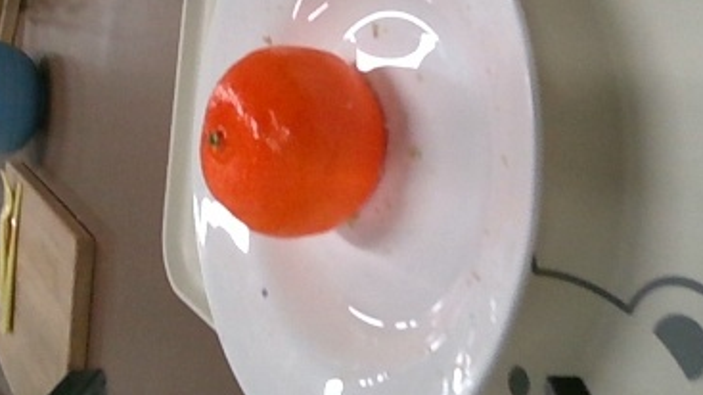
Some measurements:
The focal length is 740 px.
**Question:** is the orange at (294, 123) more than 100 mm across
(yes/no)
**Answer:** no

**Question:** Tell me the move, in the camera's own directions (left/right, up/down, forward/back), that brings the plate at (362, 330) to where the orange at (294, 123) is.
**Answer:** left: 22 mm, then up: 84 mm, then back: 47 mm

